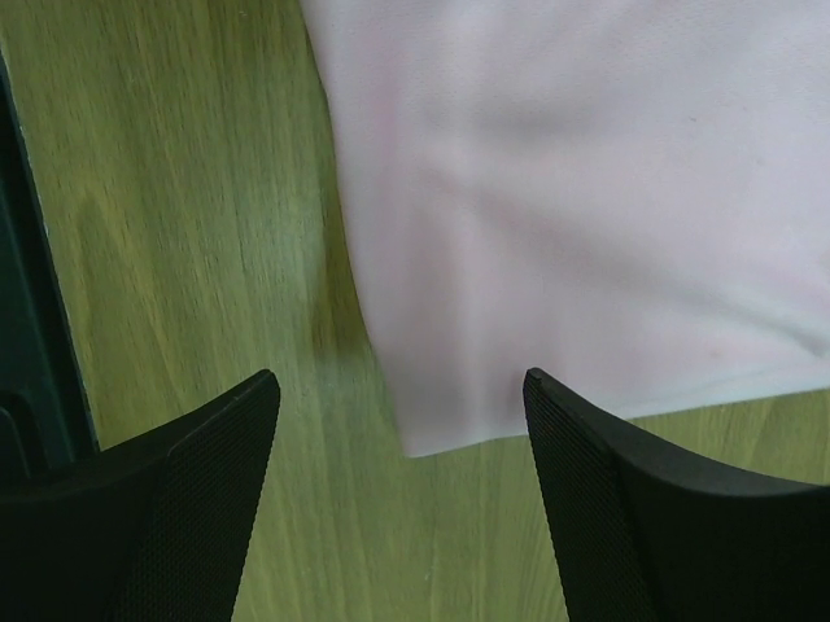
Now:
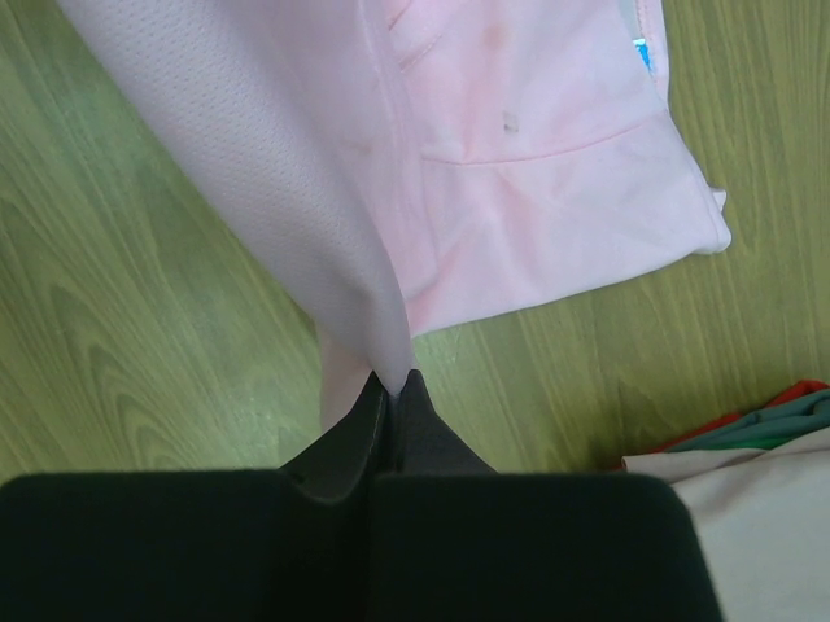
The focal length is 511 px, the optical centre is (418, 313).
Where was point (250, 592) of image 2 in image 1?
on the gripper
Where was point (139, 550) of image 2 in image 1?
on the gripper
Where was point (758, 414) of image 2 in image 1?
out of view
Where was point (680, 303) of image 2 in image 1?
out of view
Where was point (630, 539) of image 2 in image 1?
on the gripper
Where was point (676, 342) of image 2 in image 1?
out of view
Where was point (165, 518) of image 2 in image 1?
on the gripper
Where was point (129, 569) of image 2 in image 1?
on the gripper
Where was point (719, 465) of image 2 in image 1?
out of view
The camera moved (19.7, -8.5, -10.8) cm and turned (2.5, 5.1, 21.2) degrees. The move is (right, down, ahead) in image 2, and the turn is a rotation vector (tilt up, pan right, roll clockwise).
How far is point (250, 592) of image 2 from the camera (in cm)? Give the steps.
Match in image 1: it moves with the camera, so can't triangulate
Depth by eye ~ 3.3 cm
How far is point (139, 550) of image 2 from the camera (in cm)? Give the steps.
Match in image 1: it moves with the camera, so can't triangulate
Depth by eye ~ 3.1 cm
